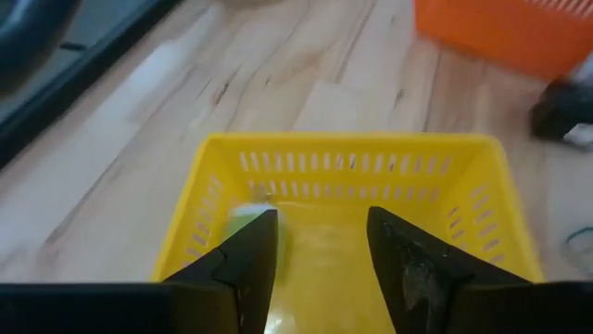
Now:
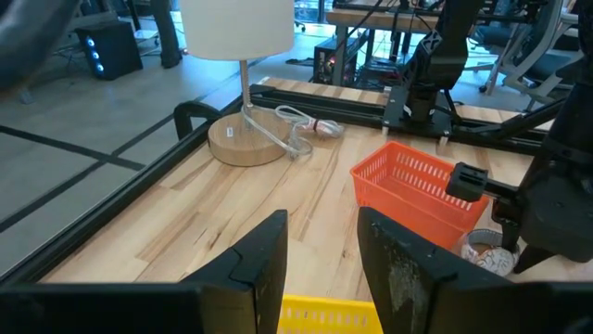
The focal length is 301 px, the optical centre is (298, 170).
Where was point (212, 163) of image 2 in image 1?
[213, 7]
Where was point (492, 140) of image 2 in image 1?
out of view
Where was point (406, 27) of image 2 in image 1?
out of view
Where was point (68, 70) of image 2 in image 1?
out of view
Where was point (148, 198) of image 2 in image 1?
[135, 54]
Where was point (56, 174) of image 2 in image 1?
hidden
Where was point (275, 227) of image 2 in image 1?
on the gripper
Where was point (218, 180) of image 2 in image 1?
[219, 27]
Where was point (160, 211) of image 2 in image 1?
[151, 68]
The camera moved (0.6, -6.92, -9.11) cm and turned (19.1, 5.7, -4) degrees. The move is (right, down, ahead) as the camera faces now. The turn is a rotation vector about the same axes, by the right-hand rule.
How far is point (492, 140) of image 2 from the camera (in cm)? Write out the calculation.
Match in image 1: out of view, so can't triangulate
Estimated depth ≈ 53.8 cm
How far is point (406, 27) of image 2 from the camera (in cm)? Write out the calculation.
Match in image 1: out of view, so can't triangulate
Estimated depth ≈ 167.6 cm
